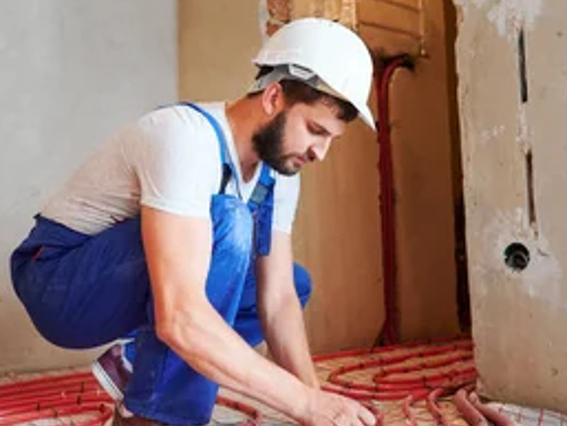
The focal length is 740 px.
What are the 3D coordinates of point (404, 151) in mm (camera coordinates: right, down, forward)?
(553, -284, 3349)

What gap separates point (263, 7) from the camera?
2.91 metres

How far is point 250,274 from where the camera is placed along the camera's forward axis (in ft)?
6.38

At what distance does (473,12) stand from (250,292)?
1043 mm

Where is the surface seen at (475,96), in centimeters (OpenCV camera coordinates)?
(56, -35, 215)

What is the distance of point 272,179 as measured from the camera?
181 cm

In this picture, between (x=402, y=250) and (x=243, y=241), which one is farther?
(x=402, y=250)

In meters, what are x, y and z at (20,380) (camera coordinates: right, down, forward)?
(-0.93, 0.59, 2.69)

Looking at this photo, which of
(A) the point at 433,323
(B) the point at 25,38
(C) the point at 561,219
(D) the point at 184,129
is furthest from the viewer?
(A) the point at 433,323

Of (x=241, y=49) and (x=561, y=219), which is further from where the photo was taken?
(x=241, y=49)

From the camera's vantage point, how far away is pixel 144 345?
168cm

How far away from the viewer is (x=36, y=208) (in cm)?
289

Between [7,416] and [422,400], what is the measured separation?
1.19 meters

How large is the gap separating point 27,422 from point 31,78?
1.42 metres

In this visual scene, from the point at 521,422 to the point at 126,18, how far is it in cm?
225

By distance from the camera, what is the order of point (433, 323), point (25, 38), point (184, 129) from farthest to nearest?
point (433, 323)
point (25, 38)
point (184, 129)

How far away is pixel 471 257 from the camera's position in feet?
7.12

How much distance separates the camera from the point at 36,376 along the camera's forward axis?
2.78 meters

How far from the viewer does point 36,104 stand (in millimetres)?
2910

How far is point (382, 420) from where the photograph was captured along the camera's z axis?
6.43 feet

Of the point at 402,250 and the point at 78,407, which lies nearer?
the point at 78,407

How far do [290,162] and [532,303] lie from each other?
83 cm

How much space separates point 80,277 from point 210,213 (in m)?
0.37
